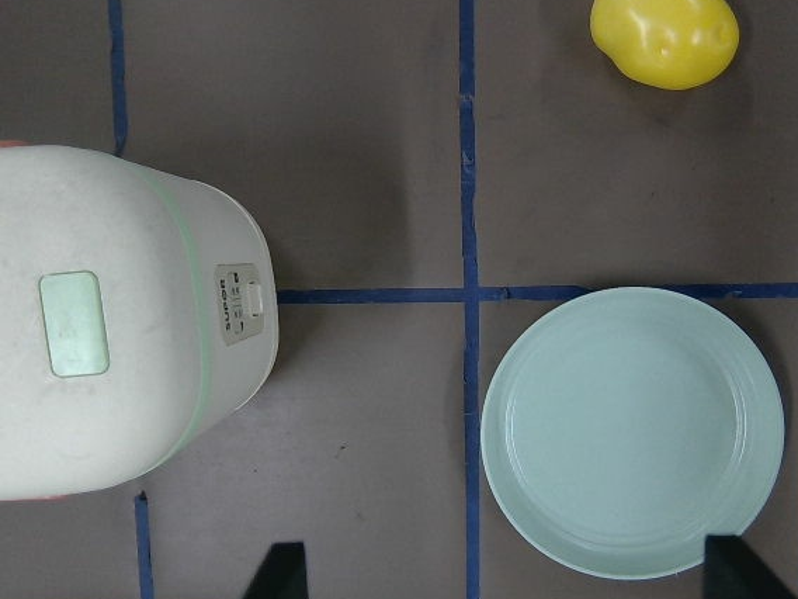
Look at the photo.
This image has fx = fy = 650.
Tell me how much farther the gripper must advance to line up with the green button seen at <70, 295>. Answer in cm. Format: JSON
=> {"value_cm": 12.7}
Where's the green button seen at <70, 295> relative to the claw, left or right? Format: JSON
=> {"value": "left"}
